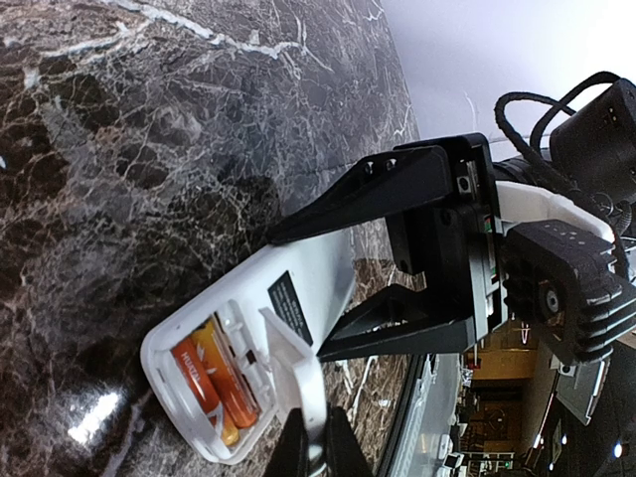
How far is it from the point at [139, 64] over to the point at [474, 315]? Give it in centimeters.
Approximately 17.3 centimeters
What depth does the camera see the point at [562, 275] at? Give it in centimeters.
Approximately 7.5 centimeters
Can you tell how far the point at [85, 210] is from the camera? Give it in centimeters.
Approximately 8.0 centimeters
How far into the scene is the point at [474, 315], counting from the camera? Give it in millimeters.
Approximately 146 millimeters
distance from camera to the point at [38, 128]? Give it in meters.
Approximately 0.067 meters
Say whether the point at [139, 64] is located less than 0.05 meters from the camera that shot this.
No
